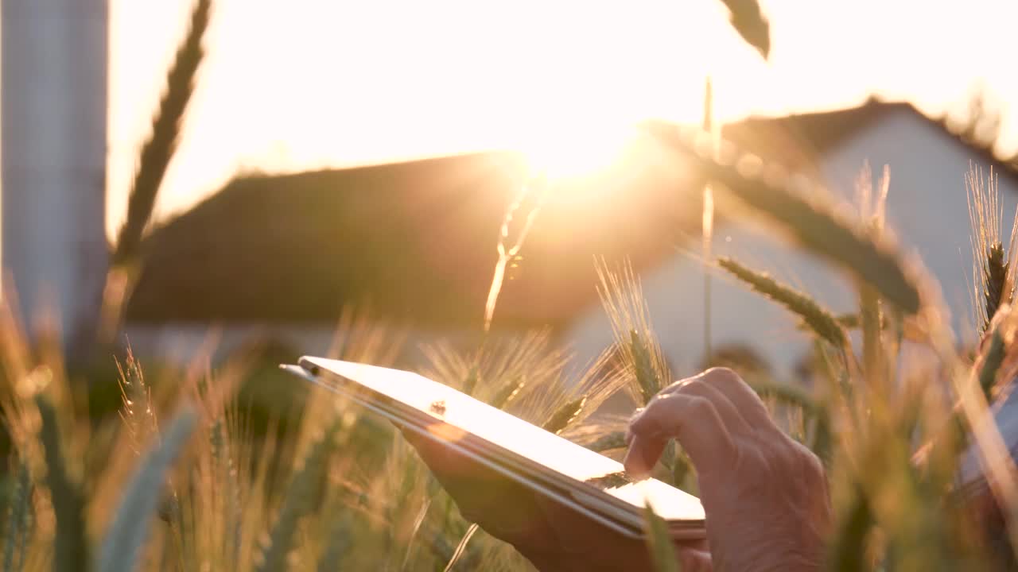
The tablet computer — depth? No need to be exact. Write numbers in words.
seventy-seven centimetres
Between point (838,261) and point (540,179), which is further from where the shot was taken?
point (540,179)
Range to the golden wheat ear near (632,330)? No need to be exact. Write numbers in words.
ninety-six centimetres
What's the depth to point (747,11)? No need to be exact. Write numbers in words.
sixty-four centimetres
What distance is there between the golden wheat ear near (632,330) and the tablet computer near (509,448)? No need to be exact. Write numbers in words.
twenty-one centimetres
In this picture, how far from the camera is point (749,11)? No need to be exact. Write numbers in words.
sixty-four centimetres
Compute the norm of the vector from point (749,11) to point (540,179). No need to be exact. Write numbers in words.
thirty-three centimetres
